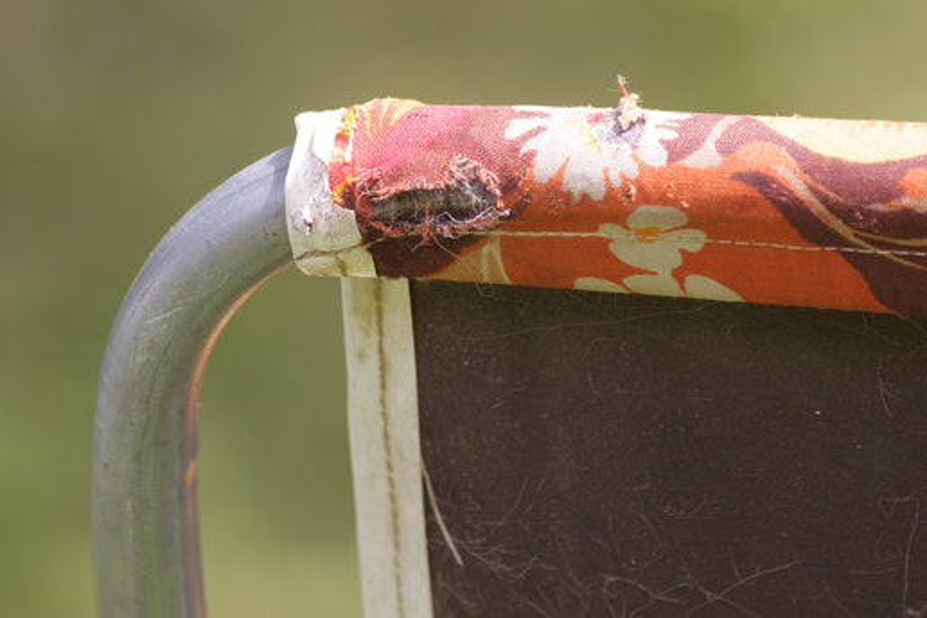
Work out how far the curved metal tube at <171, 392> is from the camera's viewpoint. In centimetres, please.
36.2
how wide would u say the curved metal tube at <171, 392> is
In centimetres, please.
2.1
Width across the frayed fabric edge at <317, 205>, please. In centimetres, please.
1.3
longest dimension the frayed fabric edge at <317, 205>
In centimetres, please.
3.4
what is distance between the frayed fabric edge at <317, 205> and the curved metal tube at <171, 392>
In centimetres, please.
5.4
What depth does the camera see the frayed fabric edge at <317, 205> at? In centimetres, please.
34.8
